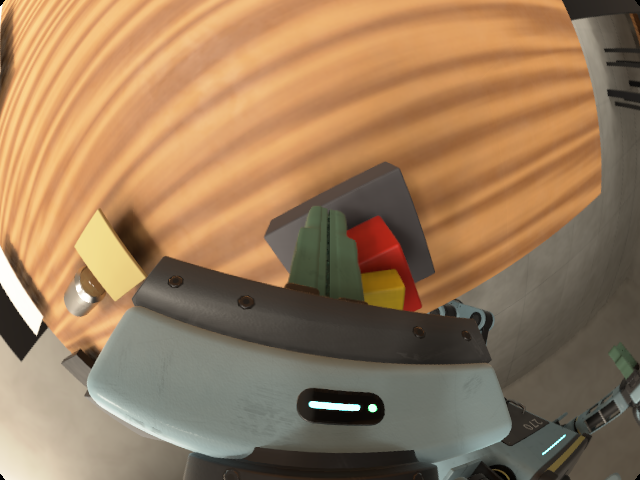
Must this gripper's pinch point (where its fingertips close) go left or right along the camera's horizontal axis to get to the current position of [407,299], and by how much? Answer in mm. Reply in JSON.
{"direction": "right", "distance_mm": 57}

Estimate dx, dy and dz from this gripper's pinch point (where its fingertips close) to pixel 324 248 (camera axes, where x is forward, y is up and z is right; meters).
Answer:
(-0.042, -0.016, -0.001)

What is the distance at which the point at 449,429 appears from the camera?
38mm

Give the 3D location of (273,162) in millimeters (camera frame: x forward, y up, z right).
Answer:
(236, 81, -48)

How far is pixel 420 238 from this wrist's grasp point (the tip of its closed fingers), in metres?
0.093

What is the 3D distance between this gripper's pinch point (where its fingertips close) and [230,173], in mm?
145

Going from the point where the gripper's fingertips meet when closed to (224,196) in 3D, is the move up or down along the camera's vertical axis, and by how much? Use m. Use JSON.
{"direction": "up", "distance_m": 0.037}

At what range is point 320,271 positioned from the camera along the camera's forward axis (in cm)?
9.6

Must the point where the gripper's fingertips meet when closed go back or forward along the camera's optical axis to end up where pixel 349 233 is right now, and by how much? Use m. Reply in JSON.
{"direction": "forward", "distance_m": 0.023}

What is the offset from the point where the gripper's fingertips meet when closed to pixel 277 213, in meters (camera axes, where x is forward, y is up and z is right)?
(0.109, 0.018, -0.050)

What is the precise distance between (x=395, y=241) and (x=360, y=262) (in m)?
0.024

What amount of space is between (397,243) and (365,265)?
23 mm

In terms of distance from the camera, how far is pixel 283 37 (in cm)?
17.7

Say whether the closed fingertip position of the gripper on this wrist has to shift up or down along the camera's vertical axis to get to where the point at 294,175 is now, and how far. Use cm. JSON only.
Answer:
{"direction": "up", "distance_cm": 5.6}

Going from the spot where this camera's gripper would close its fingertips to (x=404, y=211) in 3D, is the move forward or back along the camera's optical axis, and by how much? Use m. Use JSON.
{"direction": "forward", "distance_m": 0.029}

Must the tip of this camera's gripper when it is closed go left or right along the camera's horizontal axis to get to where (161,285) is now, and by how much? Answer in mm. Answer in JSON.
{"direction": "left", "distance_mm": 45}

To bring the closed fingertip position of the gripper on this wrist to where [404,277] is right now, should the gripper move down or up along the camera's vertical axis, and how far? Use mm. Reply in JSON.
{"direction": "down", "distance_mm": 35}

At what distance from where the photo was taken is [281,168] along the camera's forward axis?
239 millimetres

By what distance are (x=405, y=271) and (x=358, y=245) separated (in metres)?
0.035

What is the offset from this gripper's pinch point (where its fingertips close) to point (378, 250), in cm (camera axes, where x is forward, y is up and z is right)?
(-1.4, -1.8, 3.2)
